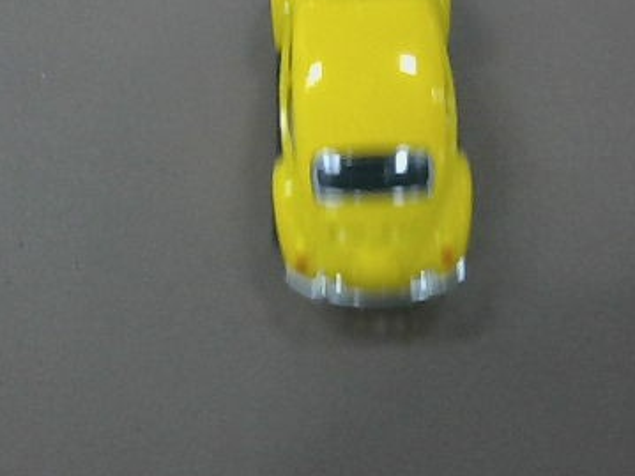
### farther from camera: the surface at (15, 381) than the surface at (20, 48)? (yes/no)
no

### How far off is the surface at (497, 384) from the surface at (15, 381) in centimeters? Reply in plain English.
About 11.2 cm, straight-line.

### What's the distance from my viewpoint to the surface at (618, 218) in centimeters? Reply in plain English.
I'd estimate 20.5 cm.

### I'd like to know the distance between the surface at (20, 48) and the surface at (211, 395). (Unit: centimeters) Reply in plain English.
roughly 11.5 cm

### How much distance separates the camera from the surface at (142, 172) in centimeters? Reply in plain English.
21.6 cm or so.

### The surface at (618, 218) from the surface at (142, 172), distance in centimeters? Reply in plain English.
roughly 12.2 cm

### In this picture, how far from the camera is the surface at (163, 160) in centimeters? Reply in plain English.
The camera is 21.7 cm from the surface at (163, 160).

